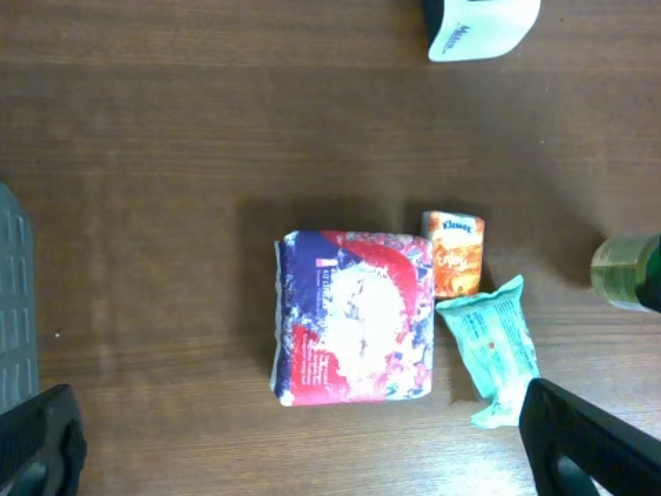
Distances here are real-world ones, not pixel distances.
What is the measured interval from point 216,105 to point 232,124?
0.072ft

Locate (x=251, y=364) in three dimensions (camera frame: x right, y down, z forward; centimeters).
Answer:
(-6.9, 10.1, 38.3)

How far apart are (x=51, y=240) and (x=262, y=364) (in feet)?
0.677

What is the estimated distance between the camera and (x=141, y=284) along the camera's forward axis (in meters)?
0.371

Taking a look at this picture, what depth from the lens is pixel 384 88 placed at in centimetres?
42.7

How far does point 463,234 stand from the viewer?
1.318 ft

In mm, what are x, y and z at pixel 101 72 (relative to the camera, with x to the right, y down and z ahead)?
(-201, -154, 379)

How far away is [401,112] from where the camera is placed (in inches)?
16.86

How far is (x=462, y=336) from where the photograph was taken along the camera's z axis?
38.2cm

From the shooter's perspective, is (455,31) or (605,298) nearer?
(455,31)

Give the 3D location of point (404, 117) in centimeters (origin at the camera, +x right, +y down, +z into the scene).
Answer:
(6.9, -12.3, 42.8)

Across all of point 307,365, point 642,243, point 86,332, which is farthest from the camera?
point 642,243

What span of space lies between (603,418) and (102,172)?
392 mm

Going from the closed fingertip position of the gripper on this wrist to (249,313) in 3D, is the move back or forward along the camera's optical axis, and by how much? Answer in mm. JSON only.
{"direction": "forward", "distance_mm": 292}

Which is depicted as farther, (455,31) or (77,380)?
(455,31)

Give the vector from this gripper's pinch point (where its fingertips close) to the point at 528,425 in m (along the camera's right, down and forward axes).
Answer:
(0.048, 0.003, 0.000)

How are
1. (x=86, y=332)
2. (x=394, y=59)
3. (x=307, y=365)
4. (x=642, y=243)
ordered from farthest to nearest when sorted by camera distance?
(x=394, y=59)
(x=642, y=243)
(x=86, y=332)
(x=307, y=365)

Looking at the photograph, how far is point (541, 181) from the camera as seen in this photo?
1.477 feet

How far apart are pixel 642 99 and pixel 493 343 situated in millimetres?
315

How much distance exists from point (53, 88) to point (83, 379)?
0.817 feet

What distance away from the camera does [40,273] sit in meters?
0.356

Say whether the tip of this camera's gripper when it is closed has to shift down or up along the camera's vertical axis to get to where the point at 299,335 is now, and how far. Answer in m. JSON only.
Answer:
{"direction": "down", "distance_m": 0.032}

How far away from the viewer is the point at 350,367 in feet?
1.113

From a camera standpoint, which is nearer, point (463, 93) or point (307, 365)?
point (307, 365)

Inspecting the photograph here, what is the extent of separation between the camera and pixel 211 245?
1.263 ft

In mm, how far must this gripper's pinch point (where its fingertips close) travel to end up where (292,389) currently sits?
252

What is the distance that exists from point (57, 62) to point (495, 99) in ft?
1.332
